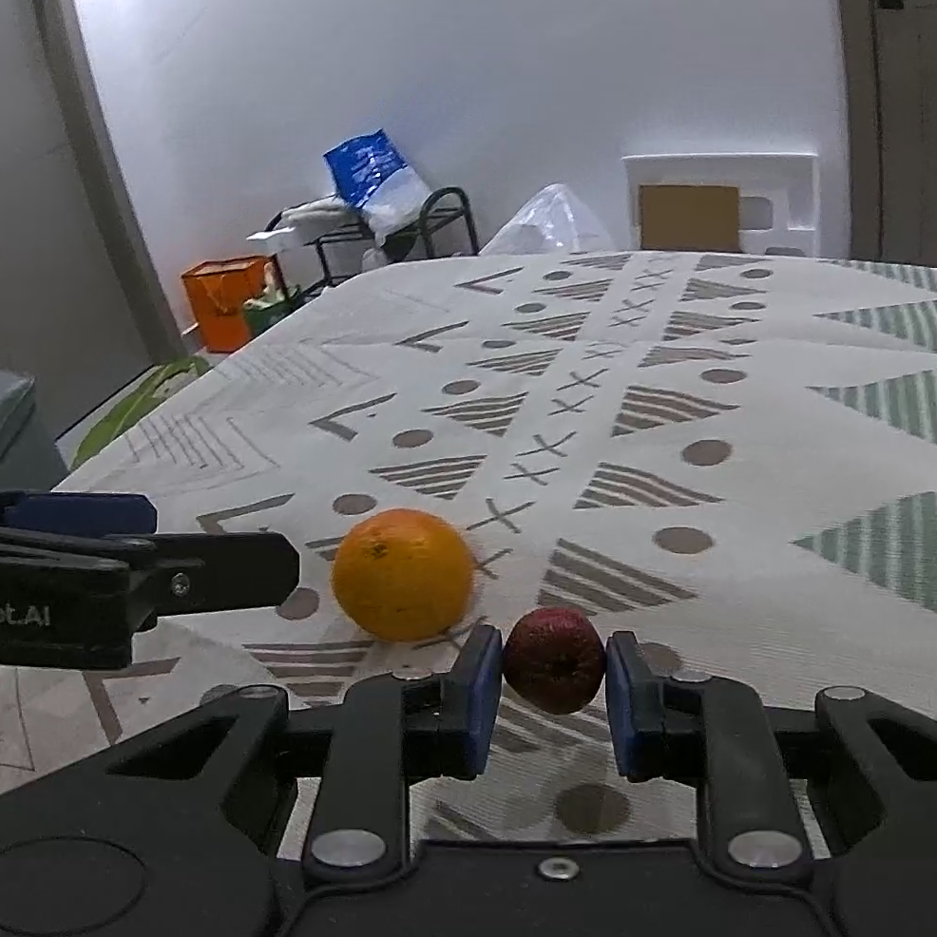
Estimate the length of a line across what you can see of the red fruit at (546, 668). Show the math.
Physical size ≈ 1.9 cm
Edges: (519, 696), (591, 624)
Apparent size = √((591 − 519)² + (696 − 624)²) = 102 px
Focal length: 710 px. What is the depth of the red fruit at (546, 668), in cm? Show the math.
Distance = focal length × physical size ÷ apparent size = 710 × 1.9 ÷ 102 = 13.2 cm
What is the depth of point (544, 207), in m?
1.540
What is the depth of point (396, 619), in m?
0.199
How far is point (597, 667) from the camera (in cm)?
12.5
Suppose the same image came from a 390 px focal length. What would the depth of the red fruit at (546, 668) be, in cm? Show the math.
Distance = focal length × physical size ÷ apparent size = 390 × 1.9 ÷ 102 = 7.3 cm
